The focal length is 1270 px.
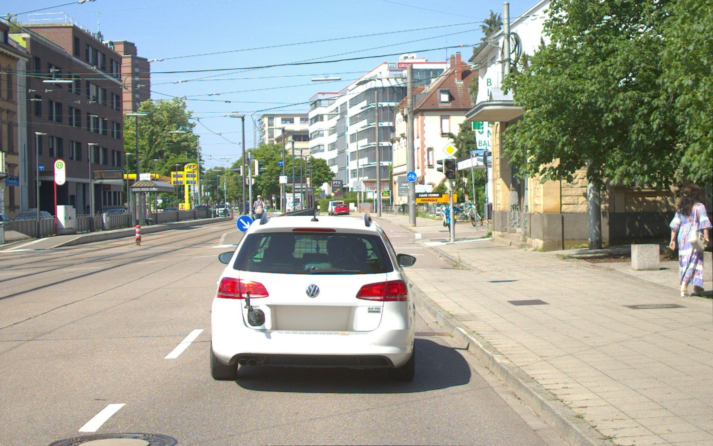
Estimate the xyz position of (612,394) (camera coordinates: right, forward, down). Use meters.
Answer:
(1.95, 9.60, 1.32)

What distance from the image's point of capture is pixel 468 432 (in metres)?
8.62

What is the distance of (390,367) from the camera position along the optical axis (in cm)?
982

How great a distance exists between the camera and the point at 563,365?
11.4 metres

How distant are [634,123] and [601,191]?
5378mm

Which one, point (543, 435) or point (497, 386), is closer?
point (543, 435)

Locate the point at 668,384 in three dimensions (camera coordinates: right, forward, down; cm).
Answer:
(246, 995, 129)

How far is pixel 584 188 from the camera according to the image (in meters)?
35.4

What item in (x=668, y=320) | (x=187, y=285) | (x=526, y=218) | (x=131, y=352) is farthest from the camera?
(x=526, y=218)

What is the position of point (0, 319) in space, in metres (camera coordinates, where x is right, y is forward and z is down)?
(-5.01, 18.04, 1.42)

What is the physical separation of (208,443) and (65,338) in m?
7.38

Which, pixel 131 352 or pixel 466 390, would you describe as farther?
pixel 131 352

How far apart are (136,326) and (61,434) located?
25.6ft

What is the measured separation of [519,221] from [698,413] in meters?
34.4

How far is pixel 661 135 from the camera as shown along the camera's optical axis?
89.6 feet

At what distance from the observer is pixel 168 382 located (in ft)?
36.1

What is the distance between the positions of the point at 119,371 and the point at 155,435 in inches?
134

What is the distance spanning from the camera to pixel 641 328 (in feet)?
47.3

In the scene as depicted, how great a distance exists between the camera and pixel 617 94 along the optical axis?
2769 cm

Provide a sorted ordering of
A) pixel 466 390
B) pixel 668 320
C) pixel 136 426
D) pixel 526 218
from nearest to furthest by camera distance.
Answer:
1. pixel 136 426
2. pixel 466 390
3. pixel 668 320
4. pixel 526 218

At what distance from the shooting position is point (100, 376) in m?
11.6

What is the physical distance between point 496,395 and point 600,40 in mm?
19501

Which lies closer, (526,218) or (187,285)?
(187,285)
